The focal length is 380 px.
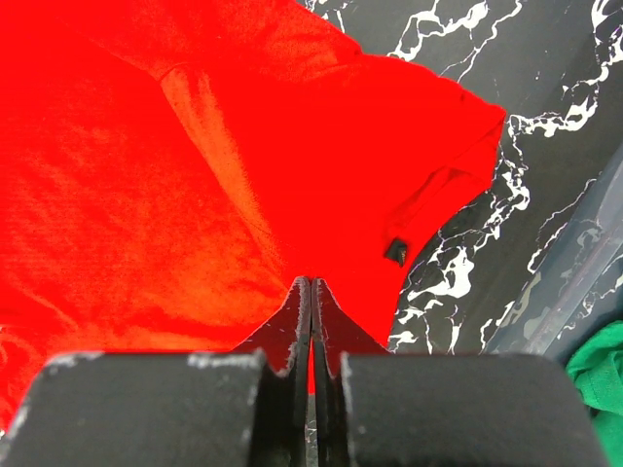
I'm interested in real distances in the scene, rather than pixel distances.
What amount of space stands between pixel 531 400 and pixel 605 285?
1.102ft

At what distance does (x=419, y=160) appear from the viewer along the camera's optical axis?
270mm

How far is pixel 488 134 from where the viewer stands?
265 mm

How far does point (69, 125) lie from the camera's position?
0.290m

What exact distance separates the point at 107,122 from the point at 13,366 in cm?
21.6

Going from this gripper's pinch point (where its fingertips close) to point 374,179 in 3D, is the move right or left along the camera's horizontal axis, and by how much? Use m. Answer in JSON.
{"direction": "right", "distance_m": 0.045}

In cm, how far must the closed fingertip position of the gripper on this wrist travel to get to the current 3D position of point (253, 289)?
16.1

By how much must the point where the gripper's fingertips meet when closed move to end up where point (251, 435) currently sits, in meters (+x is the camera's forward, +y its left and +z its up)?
(-0.114, 0.004, 0.001)

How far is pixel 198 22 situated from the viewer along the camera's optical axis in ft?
0.910

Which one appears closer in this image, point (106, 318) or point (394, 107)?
point (394, 107)

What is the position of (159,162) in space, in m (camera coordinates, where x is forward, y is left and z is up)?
(0.292, 0.120, 0.058)

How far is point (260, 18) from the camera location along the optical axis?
0.275 meters

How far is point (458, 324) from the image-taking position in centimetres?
30.3

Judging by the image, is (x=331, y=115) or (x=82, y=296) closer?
(x=331, y=115)

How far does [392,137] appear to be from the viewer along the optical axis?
27.0cm

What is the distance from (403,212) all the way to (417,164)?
1.46 inches

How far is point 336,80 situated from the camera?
0.268 metres

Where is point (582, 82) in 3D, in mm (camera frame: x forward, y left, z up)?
(277, -196, 114)

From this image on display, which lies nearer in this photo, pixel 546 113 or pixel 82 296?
pixel 546 113

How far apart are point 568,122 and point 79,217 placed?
1.252 feet

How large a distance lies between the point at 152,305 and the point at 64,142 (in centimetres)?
14.4

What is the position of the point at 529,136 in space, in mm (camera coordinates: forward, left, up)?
(283, -160, 76)

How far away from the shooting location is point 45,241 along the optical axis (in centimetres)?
30.2

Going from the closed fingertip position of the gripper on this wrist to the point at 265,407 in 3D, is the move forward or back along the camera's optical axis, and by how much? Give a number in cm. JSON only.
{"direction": "back", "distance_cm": 10.6}

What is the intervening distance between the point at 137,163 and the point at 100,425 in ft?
0.975
